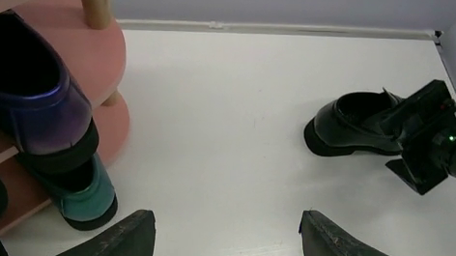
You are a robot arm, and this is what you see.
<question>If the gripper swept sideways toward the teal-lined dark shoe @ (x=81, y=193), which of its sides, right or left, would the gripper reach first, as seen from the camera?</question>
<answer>Right.</answer>
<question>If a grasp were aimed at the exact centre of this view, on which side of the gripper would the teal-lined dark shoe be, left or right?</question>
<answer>Left.</answer>
